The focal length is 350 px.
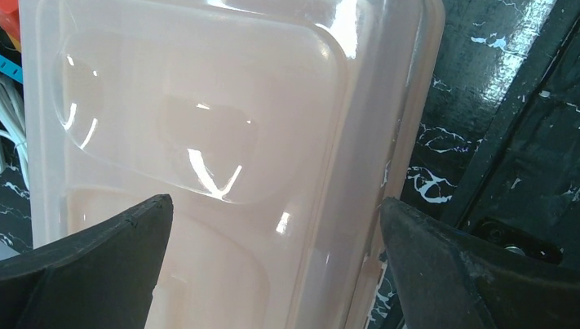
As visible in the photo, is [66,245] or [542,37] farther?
[542,37]

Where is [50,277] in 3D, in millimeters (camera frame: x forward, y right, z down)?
(71, -50, 24)

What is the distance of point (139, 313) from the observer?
117mm

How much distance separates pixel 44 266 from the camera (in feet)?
0.241

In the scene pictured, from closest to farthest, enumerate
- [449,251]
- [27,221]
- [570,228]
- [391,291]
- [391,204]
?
[449,251] → [391,204] → [570,228] → [391,291] → [27,221]

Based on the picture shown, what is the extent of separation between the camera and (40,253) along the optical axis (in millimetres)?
84

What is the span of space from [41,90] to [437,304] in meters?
0.203

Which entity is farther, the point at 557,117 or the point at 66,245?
the point at 557,117

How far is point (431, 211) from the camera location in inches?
13.37

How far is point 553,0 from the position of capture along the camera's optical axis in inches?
10.60

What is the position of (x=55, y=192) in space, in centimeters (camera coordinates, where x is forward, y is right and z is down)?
(19.1, -13.1, 1.5)

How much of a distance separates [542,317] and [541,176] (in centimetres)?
30.1

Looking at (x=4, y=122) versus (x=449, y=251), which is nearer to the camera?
(x=449, y=251)

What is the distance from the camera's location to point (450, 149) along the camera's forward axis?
0.320 metres

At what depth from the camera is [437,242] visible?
0.096 meters

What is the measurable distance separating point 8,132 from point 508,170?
59.8 cm

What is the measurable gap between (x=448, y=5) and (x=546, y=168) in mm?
160

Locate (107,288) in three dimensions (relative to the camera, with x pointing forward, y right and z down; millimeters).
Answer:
(95, -50, 34)

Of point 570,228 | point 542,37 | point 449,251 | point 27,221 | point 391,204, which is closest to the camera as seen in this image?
point 449,251

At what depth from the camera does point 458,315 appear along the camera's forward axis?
0.085 m

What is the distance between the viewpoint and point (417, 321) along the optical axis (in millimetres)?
111

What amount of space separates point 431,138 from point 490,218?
0.092m

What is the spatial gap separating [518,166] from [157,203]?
304 mm
